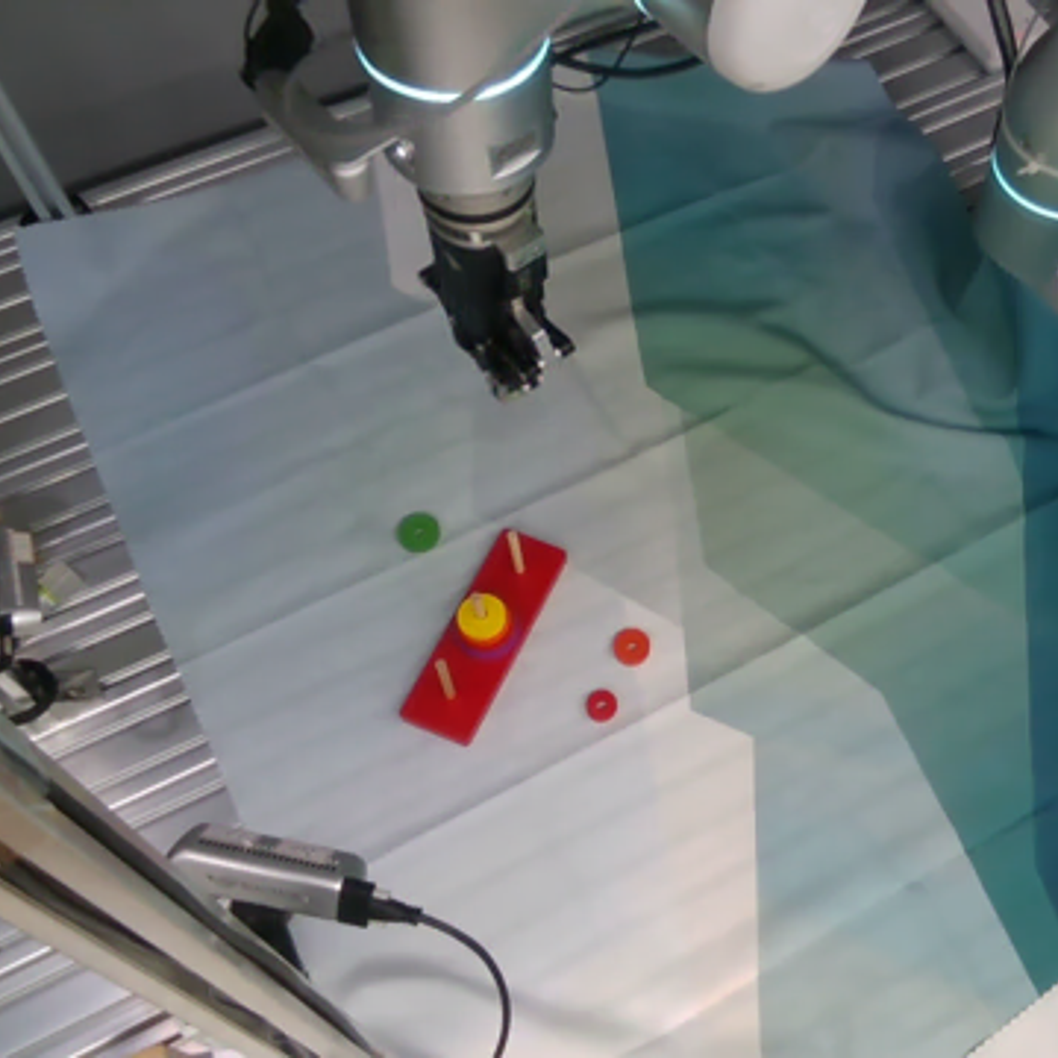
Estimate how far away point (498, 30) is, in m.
0.66
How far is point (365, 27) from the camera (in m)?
0.67
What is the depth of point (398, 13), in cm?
64.5
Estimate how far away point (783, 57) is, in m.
0.66
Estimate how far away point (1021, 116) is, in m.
1.04
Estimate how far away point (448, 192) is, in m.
0.75
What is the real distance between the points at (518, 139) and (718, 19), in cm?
14.8
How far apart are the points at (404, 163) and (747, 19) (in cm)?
22.2
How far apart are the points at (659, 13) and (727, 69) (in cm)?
4.7
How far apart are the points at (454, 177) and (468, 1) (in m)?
0.12
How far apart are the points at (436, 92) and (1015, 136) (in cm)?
53.2
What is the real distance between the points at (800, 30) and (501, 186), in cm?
19.6
